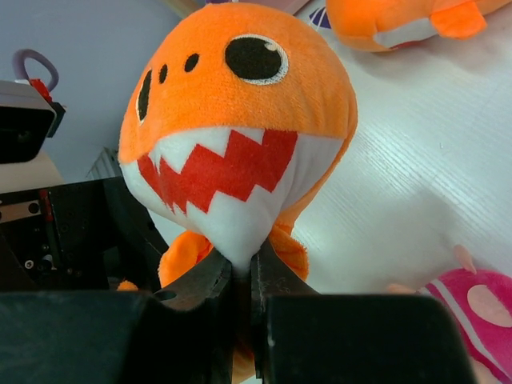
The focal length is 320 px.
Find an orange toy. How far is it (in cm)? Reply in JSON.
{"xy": [374, 26], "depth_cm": 29.3}
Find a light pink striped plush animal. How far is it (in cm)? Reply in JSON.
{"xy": [477, 295], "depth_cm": 21.2}
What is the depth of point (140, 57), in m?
0.62
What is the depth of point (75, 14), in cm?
52.4
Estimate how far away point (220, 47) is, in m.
0.11
